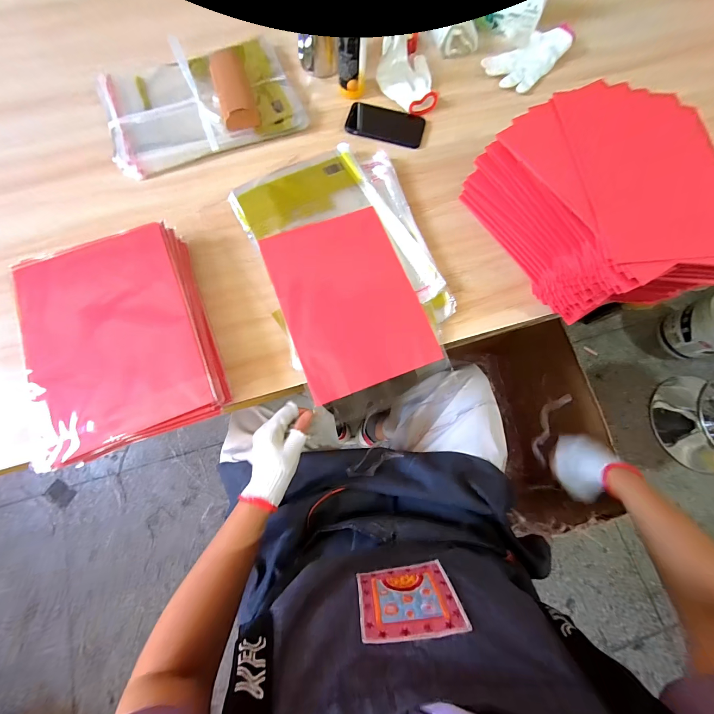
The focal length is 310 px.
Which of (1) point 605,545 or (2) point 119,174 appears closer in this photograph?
(2) point 119,174

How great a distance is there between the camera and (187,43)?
632mm

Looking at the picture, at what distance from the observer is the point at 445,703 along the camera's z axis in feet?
0.56

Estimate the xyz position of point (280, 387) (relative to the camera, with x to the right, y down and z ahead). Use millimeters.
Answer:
(-116, 47, 473)

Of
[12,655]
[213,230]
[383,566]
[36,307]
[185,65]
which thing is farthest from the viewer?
[12,655]

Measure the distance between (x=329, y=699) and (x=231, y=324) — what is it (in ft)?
1.46

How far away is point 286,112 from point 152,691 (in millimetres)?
826

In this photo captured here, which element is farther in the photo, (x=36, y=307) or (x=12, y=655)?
(x=12, y=655)

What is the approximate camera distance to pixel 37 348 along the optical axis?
16.03 inches

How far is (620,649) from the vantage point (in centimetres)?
106.1

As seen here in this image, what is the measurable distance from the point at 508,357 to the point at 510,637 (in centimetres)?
108.6

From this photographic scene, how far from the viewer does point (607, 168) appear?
0.43 meters

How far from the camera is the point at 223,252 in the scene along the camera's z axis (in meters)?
0.52

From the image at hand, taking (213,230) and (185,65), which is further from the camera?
(185,65)

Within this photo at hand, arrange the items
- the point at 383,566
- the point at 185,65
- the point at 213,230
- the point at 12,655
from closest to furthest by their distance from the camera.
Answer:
the point at 383,566
the point at 213,230
the point at 185,65
the point at 12,655

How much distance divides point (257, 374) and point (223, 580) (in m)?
0.26

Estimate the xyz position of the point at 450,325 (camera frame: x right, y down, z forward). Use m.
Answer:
(0.151, -0.051, 0.506)

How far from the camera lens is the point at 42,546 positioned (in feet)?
3.50

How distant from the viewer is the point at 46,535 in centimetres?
107.3

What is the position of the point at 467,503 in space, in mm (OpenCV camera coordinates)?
(164, 218, 464)

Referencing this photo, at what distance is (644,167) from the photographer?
0.44m

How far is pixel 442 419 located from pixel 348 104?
2.089 ft

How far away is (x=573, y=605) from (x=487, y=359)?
911mm
